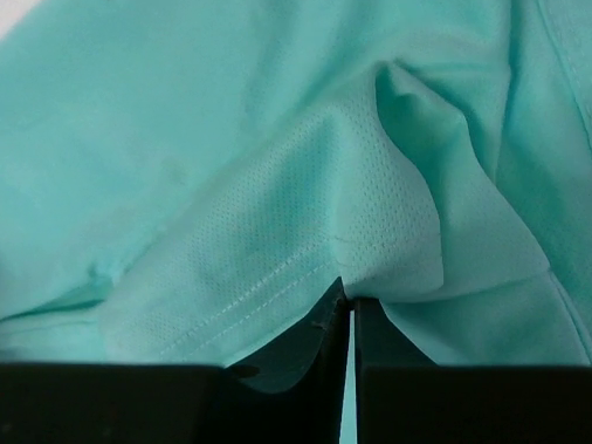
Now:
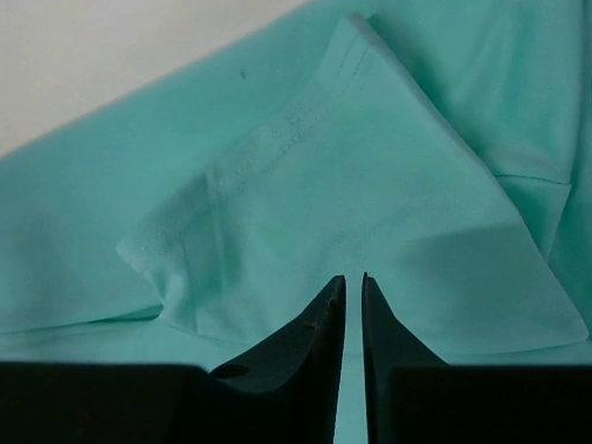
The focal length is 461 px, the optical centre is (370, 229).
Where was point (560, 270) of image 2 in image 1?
[512, 185]
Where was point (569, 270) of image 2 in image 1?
[522, 183]
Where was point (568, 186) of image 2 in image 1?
[507, 72]
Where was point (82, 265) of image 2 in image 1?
[3, 250]
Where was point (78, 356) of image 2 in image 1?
[22, 348]
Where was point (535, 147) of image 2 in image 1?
[458, 24]
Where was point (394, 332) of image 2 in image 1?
on the gripper
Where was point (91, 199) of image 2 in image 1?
out of view
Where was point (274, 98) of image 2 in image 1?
[149, 19]
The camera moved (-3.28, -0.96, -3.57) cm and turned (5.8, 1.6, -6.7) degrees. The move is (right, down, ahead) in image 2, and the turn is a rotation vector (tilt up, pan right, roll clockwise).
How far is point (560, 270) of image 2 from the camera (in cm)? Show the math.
Match in image 1: (512, 185)
Lens distortion: small
Corrected for the turn = (512, 185) rotated by (-5.8, -1.6, 6.7) degrees = (499, 248)
Disparity in x = 499 - 560 = -61 px
Pixels from centre = 499 - 370 = 129 px
Depth = (focal length × move right - pixels from centre × move ahead) / disparity = (461 × (-3.28) - 129 × (-3.57)) / (-61) = (-1512.08 - (-460.53)) / (-61) = -1051.55 / (-61) = 17.2 cm
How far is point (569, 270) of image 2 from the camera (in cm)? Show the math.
Match in image 1: (522, 183)
Lens distortion: small
Corrected for the turn = (522, 183) rotated by (-5.8, -1.6, 6.7) degrees = (509, 247)
Disparity in x = 509 - 569 = -60 px
Pixels from centre = 509 - 370 = 139 px
Depth = (focal length × move right - pixels from centre × move ahead) / disparity = (461 × (-3.28) - 139 × (-3.57)) / (-60) = (-1512.08 - (-496.23)) / (-60) = -1015.85 / (-60) = 16.9 cm
